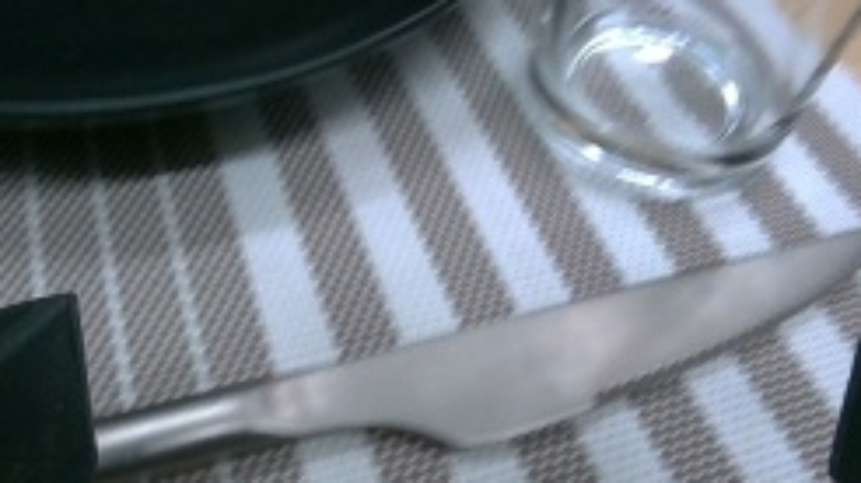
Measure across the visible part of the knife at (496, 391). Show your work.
Physical span ≈ 1.9 cm
Opposite edges: (481, 330), (508, 439)
Span in the image = √((508 − 481)² + (439 − 330)²) = 112 px
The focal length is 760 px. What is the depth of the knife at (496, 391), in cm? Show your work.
Depth = focal length × physical span / span in the image = 760 × 1.9 / 112 = 12.9 cm
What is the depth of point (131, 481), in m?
0.12
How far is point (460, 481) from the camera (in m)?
0.12
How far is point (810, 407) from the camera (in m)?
0.13
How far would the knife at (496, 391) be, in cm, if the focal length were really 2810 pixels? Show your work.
Depth = focal length × physical span / span in the image = 2810 × 1.9 / 112 = 47.7 cm
